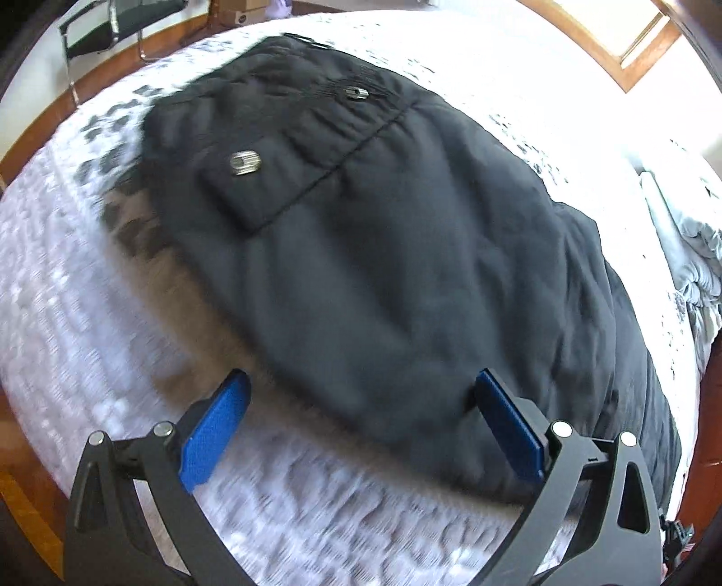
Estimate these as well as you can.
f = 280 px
what's the real distance the spot at pixel 564,138 to the spot at pixel 452,351
[A] 75.9cm [B] 41.3cm
Answer: A
what's the real distance the spot at pixel 203,477 to the spot at pixel 534,122
[A] 38.6cm [B] 74.5cm
Answer: B
what's the real distance the spot at pixel 395,322 to the spot at pixel 502,462
[A] 5.9cm [B] 13.0cm [C] 19.3cm [D] 8.8cm
Answer: D
What's the range from the camera to the spot at pixel 502,462?
[A] 3.3cm [B] 10.3cm [C] 5.8cm
Answer: B
From where this photo was taken, how far away is the spot at pixel 452,351?
[A] 2.4cm [B] 11.1cm [C] 6.7cm [D] 4.0cm
Answer: B
